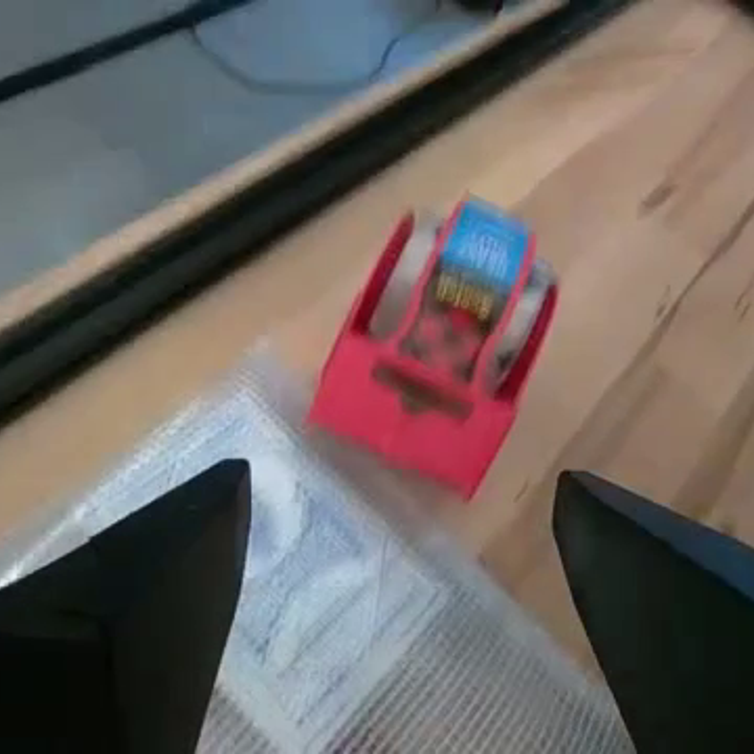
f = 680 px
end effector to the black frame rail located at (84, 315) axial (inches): 5.1
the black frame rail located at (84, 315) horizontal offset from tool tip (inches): left: 3.9
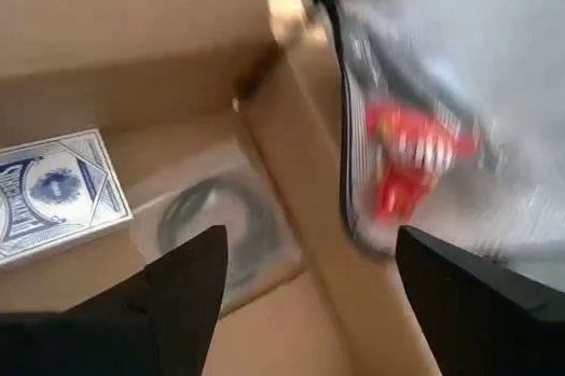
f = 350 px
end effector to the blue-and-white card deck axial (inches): 3.3
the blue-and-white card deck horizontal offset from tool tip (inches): left: 6.0
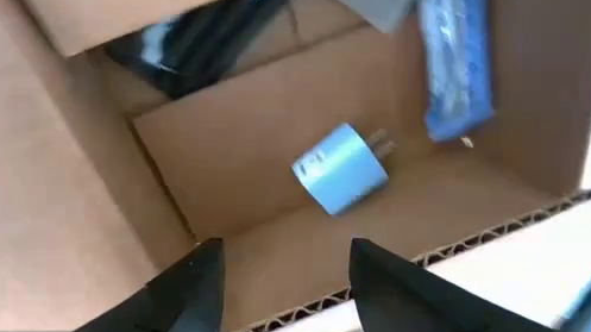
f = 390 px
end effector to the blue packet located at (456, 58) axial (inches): 5.1
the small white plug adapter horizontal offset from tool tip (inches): right: 1.8
